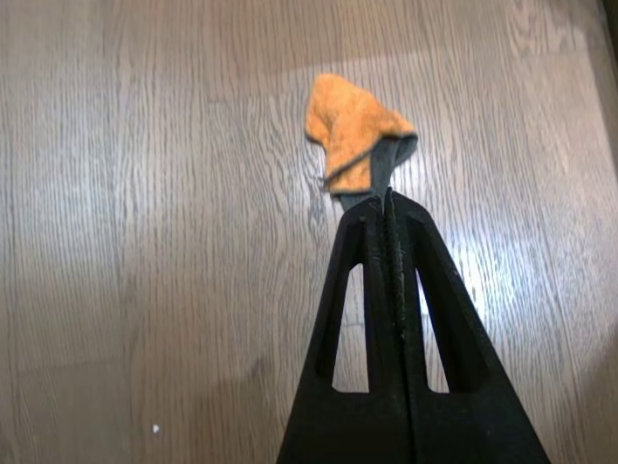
<question>What distance separates the surface at 489,21 from the camera? [inches] Round it. Tell me briefly.</question>
<answer>Close to 28 in.</answer>
<question>What's the z-distance of the cloth at 349,127 from the camera? [inches] Round it. Tell me briefly.</question>
<answer>Maybe 25 in.</answer>
<question>distance camera the surface at 507,122
[inches] Round it. Tell me briefly.</question>
<answer>27 in, roughly.</answer>
